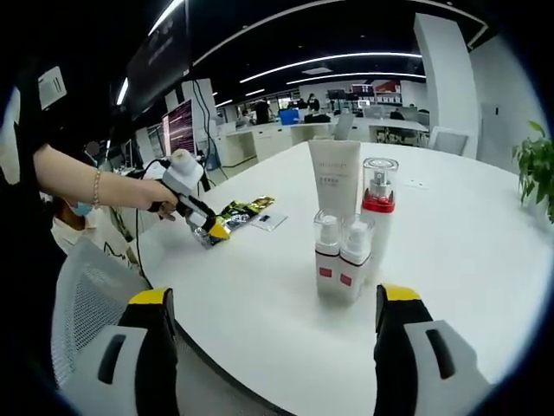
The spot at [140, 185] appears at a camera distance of 0.27 meters.
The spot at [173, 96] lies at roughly 3.57 meters from the camera.
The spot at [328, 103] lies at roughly 4.85 meters from the camera.
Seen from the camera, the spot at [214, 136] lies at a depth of 3.57 meters.
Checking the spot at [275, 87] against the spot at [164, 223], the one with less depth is the spot at [164, 223].
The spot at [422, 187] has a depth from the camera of 0.42 meters.
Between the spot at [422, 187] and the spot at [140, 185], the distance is 0.71 meters.
